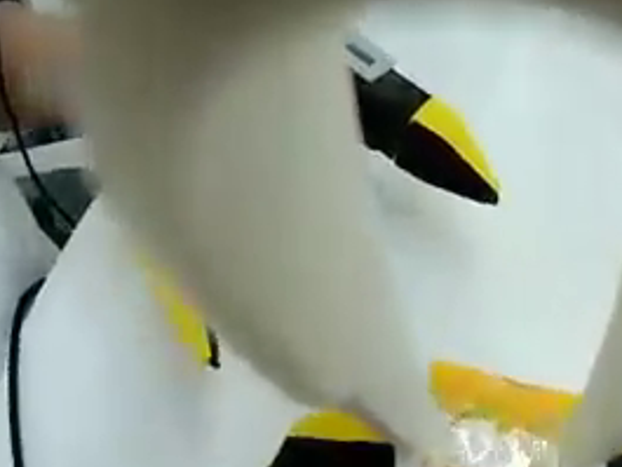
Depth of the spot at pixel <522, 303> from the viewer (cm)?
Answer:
Its depth is about 18.0 centimeters.
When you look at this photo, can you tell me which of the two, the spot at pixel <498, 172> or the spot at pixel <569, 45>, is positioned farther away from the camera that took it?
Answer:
The spot at pixel <569, 45> is farther.
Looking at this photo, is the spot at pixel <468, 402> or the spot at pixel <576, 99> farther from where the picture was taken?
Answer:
I'd go with the spot at pixel <576, 99>.
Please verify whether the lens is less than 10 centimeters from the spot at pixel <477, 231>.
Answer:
No.
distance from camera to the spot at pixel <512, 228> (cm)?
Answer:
Estimated at 20.9 centimeters.
